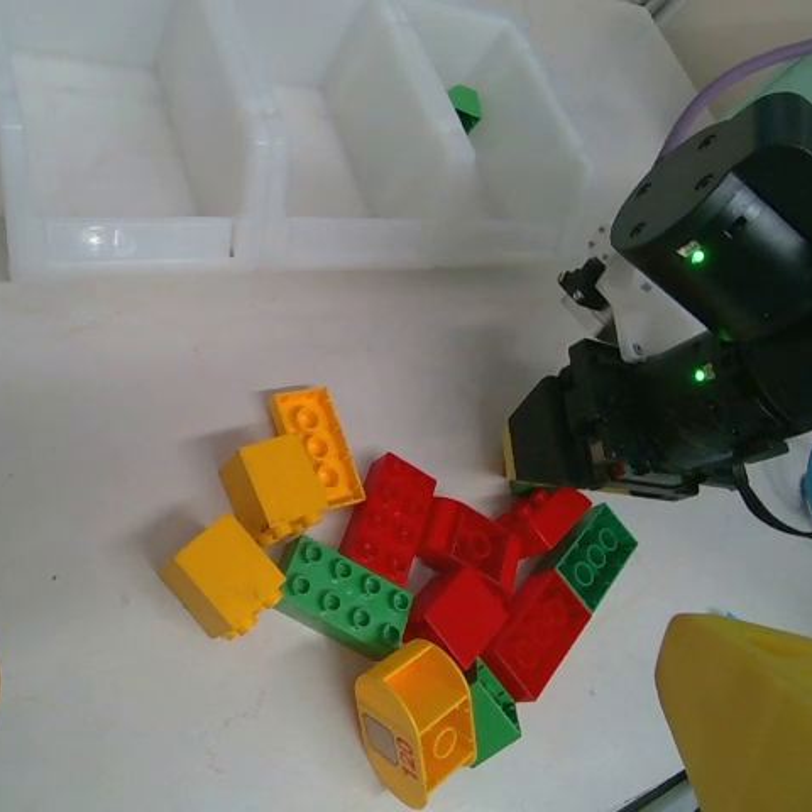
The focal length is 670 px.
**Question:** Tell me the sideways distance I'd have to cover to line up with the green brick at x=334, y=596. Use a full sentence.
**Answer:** The lateral move that lines the hand up with the green brick at x=334, y=596 is 0.006m to the right.

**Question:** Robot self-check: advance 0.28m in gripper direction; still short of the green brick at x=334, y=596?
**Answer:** No.

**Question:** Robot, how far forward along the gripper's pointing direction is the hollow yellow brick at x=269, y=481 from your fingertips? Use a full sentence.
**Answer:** Projected onto the approach axis, the distance from the fingertips to the hollow yellow brick at x=269, y=481 comes to 0.183m.

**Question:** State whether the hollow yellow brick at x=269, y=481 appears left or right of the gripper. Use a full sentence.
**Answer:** Relative to the end effector, the hollow yellow brick at x=269, y=481 falls on the left.

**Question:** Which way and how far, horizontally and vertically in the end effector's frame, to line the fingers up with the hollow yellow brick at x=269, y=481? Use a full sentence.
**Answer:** The in-plane displacement from the gripper axis to the hollow yellow brick at x=269, y=481 amounts to 0.022m to the left and 0.087m down.

